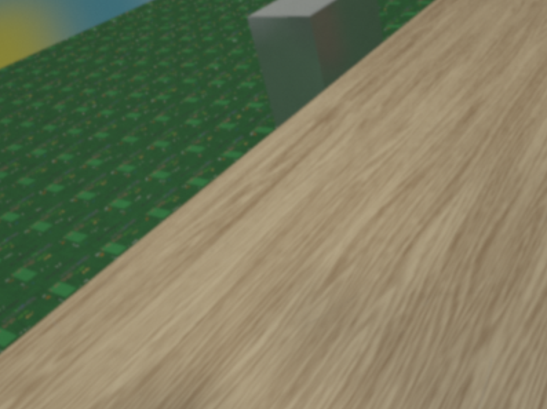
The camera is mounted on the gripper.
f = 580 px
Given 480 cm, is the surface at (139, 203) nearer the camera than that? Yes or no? Yes.
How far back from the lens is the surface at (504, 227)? 33.7 cm.
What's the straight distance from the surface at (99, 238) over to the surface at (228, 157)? 61.3 cm.
